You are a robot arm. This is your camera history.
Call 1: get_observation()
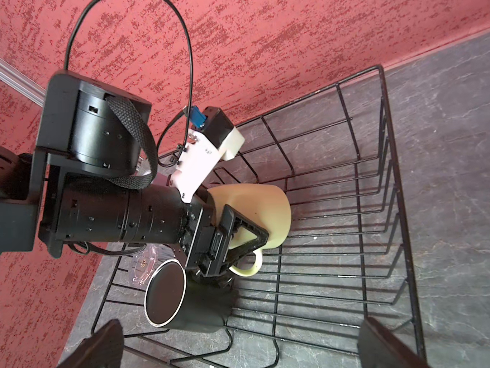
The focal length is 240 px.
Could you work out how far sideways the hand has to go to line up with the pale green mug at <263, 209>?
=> right by 3.0 cm
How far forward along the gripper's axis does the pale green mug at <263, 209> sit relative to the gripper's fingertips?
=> 18.9 cm
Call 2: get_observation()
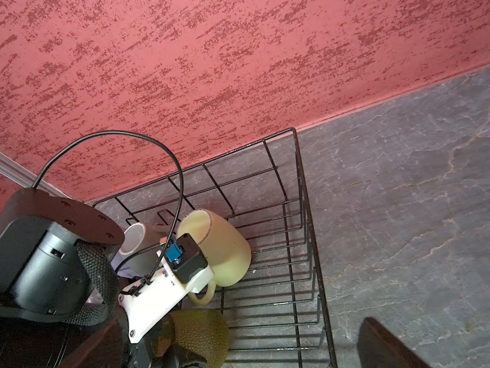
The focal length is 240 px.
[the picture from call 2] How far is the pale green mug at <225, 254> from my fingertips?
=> 23.4 cm
